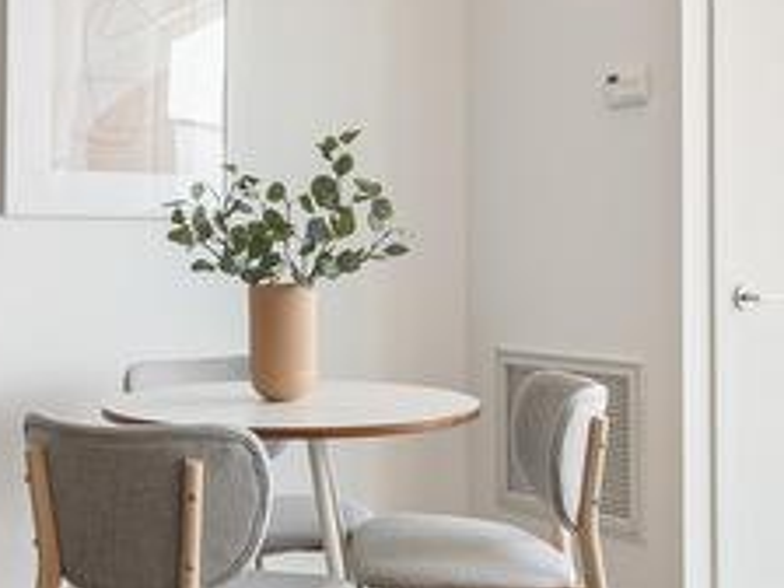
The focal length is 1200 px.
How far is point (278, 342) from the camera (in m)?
2.590
